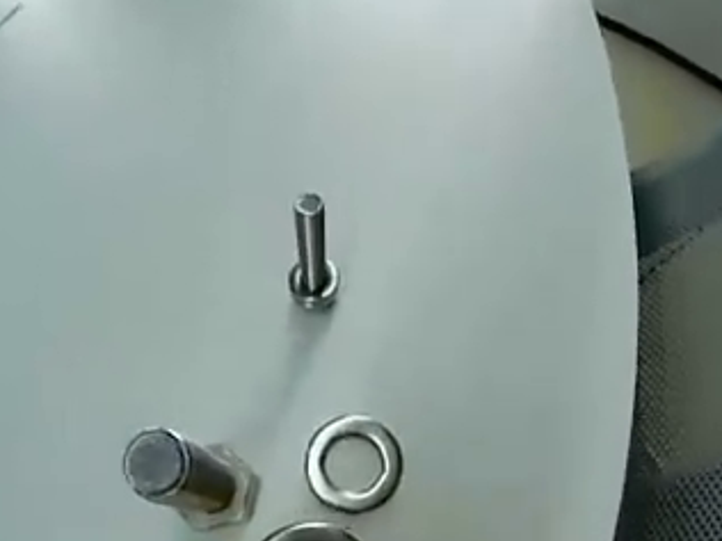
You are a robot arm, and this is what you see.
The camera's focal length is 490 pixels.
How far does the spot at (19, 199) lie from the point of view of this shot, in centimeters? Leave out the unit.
23.0
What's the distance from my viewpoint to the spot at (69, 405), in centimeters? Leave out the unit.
17.2
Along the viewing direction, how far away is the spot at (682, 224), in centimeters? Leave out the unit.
23.8
